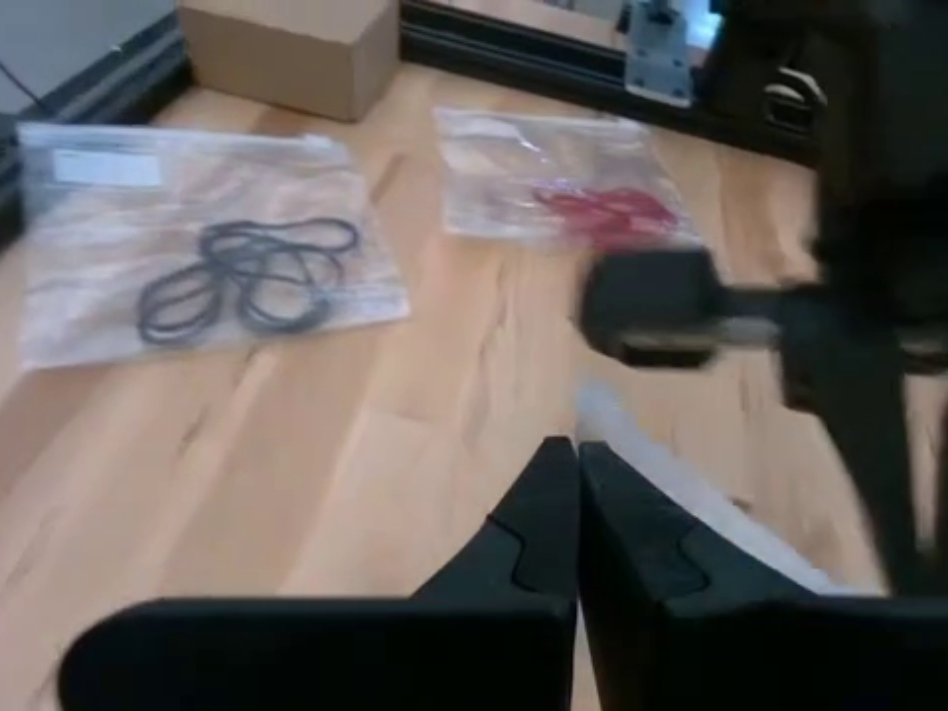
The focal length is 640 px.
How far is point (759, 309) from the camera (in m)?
0.188
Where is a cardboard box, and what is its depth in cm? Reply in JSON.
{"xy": [291, 46], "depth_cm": 38.8}
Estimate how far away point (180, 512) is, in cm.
23.2
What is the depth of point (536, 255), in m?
0.365
